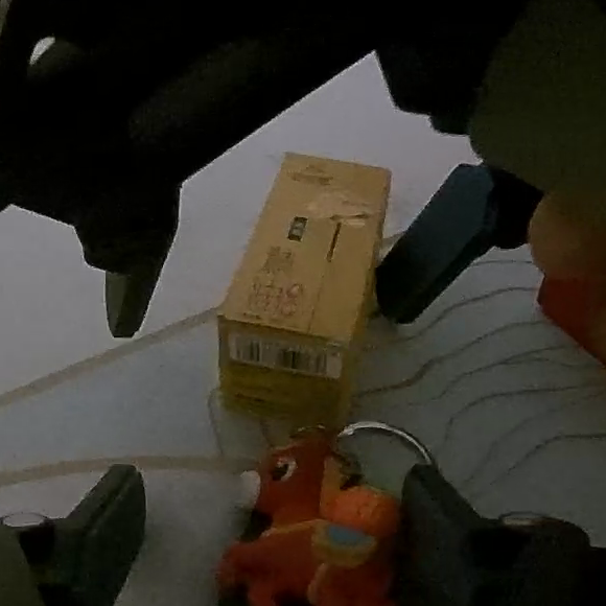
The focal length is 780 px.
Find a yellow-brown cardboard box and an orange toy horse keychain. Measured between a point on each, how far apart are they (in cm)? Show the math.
Yellow-brown cardboard box: pixel (298, 295), depth ≈ 16.1 cm
Orange toy horse keychain: pixel (319, 545), depth ≈ 13.2 cm
Difference in the image plane ≈ 4.4 cm
Depth difference = 16.1 - 13.2 = 2.9 cm
Total distance = √(difference in the image plane² + depth difference²) = √(4.4² + 2.9²) = 5.3 cm
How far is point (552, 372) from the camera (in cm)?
19.7
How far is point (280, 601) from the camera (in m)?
0.135
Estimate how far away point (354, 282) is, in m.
0.164
